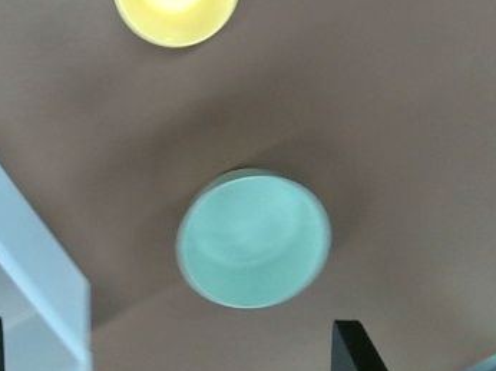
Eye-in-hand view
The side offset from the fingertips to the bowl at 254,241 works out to 5.5 centimetres right.
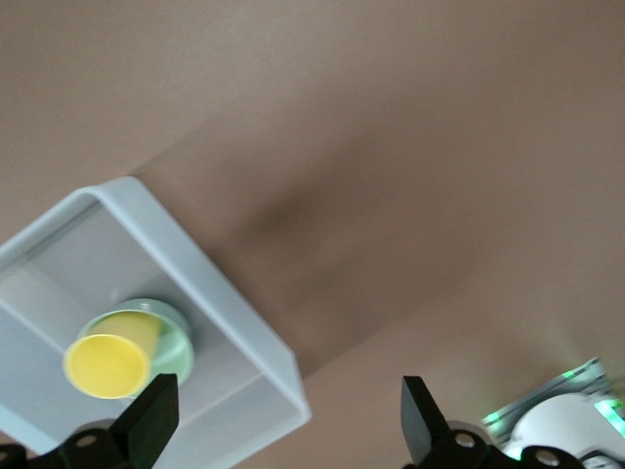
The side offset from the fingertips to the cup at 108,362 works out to 18.7 centimetres left.
